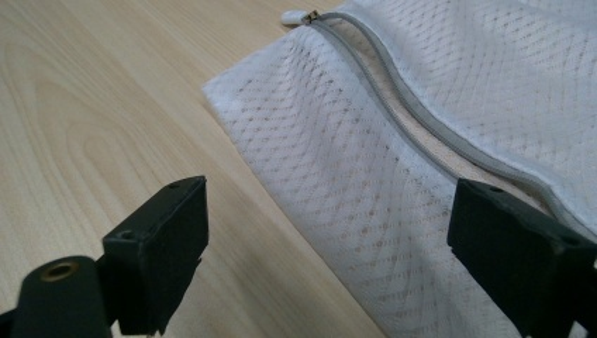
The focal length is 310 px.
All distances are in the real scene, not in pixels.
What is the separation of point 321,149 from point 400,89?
52 mm

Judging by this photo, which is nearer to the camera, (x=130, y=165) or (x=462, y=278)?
(x=462, y=278)

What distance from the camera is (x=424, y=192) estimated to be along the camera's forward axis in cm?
12.4

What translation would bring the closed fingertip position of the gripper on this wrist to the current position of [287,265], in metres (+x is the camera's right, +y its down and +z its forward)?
(-0.013, 0.029, 0.000)

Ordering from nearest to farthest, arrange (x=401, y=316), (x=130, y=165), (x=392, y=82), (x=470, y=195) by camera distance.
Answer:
(x=470, y=195)
(x=401, y=316)
(x=130, y=165)
(x=392, y=82)

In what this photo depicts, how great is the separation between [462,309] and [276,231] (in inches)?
2.76

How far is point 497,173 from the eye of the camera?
0.422 feet

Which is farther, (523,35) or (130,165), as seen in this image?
(523,35)

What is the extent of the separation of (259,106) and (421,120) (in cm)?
7.6

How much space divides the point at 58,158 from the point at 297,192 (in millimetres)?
109

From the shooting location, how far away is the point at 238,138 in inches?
5.44

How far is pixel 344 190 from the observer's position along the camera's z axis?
0.121 meters

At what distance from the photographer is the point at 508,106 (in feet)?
0.480

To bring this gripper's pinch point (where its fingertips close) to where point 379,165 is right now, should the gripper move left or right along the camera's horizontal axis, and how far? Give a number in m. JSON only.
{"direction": "right", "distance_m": 0.025}

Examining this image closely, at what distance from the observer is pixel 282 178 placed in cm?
12.8

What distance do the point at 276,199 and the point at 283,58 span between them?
0.078 metres

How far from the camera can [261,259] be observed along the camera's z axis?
0.114 metres

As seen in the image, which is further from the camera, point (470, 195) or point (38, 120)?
point (38, 120)

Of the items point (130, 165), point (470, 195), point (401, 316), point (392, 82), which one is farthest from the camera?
point (392, 82)

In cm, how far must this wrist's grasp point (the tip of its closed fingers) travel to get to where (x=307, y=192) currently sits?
1.3

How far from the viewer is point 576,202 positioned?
0.393ft

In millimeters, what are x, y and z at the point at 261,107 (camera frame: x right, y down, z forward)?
(-17, -29, 145)

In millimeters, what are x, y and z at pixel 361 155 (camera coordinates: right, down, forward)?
(26, -5, 126)

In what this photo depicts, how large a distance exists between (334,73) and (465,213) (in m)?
0.086

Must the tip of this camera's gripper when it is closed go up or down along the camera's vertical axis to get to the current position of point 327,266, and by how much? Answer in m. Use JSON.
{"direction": "down", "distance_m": 0.029}

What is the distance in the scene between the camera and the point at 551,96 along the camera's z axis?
14.9 cm

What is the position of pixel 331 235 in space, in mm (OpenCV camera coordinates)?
(13, 25, 115)
